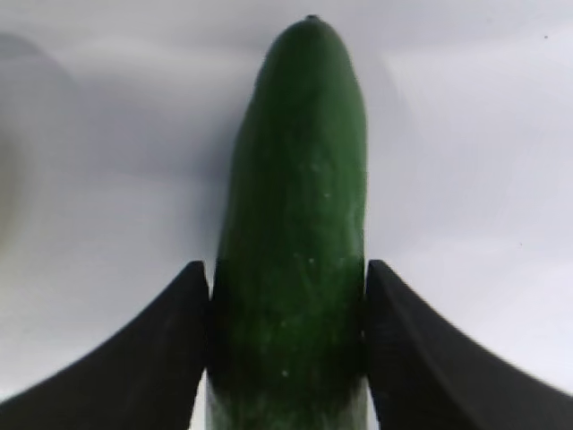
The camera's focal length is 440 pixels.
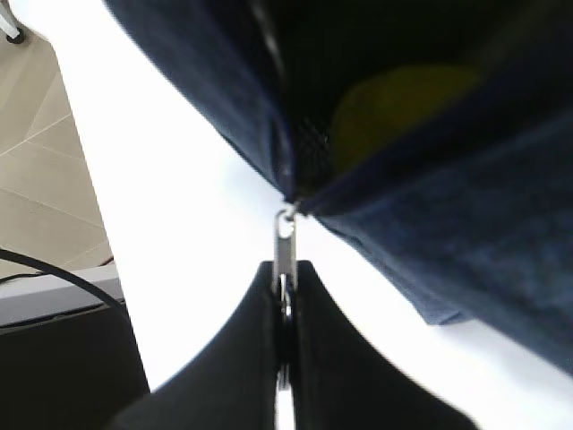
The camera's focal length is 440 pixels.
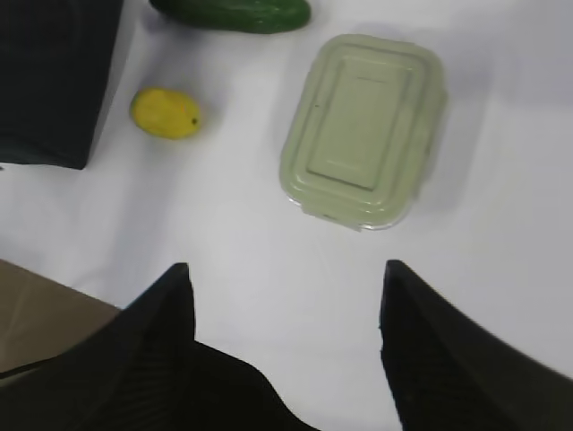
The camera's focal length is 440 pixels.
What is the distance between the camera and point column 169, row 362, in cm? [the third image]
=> 9.8 cm
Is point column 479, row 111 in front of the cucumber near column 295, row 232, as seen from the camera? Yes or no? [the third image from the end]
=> No
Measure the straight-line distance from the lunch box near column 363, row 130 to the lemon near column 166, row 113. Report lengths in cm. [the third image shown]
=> 18.0 cm
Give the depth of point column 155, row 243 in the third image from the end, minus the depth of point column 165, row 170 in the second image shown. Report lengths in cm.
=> -11.6 cm
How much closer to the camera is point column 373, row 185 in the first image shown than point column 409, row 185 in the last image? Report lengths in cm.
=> 17.6 cm
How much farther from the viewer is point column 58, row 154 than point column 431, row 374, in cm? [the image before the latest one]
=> 106.7 cm
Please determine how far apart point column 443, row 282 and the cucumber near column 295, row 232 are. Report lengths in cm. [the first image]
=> 7.8 cm
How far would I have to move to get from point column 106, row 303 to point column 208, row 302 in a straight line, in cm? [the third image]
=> 11.4 cm
